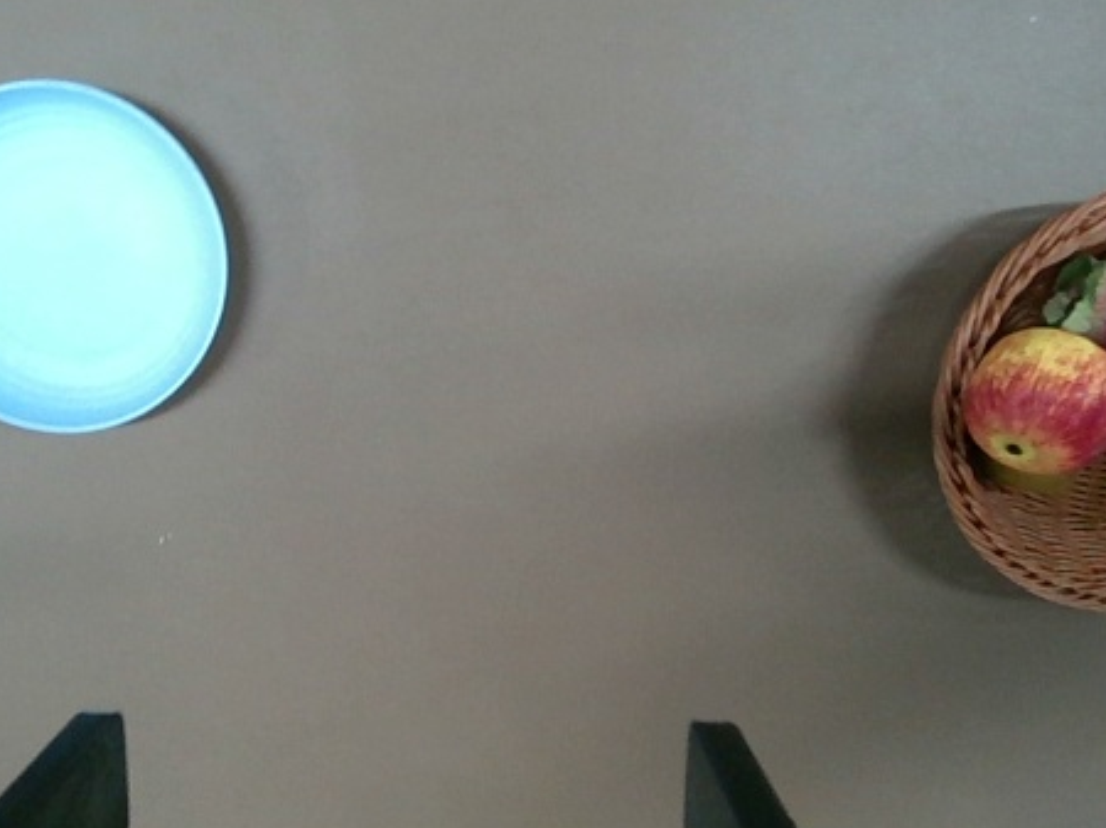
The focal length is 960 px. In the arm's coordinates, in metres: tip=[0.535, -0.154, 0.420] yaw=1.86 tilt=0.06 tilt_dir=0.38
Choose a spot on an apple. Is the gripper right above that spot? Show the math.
Apple: at (1045, 399)
Spot straight below the gripper: (446, 412)
Gap right in the picture ~ 0.295 m
Gap up in the picture ~ 0.020 m
Picture right, in the arm's axes = (cos(yaw), sin(yaw)) = (cos(1.86), sin(1.86)) = (-0.285, 0.958)
Picture up, in the arm's axes = (-sin(yaw), cos(yaw)) = (-0.958, -0.285)
Move = gap right * picture right + gap up * picture up = 0.295 * (-0.285, 0.958) + 0.020 * (-0.958, -0.285) = (-0.103, 0.277) m
Goal = tip + move = (0.535, -0.154) + (-0.103, 0.277) = (0.432, 0.123) m
Length of the move = sqrt((-0.103)**2 + 0.277**2) = 0.296 m
Lined up (within 0.02 m)? 0.296 >= 0.02, so no
